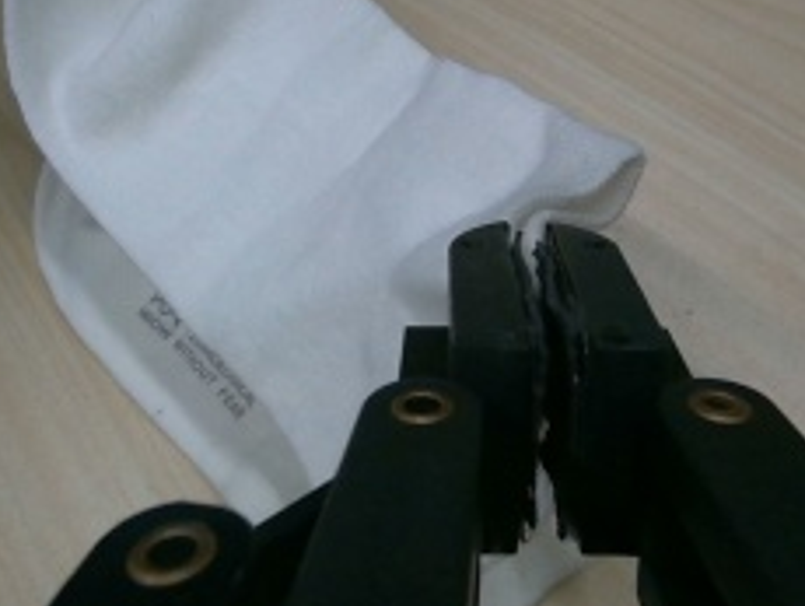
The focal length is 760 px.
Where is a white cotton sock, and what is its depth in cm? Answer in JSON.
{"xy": [278, 152], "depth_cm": 18.2}
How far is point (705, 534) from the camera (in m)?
0.06
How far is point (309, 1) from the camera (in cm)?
19.1
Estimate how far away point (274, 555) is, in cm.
6.2
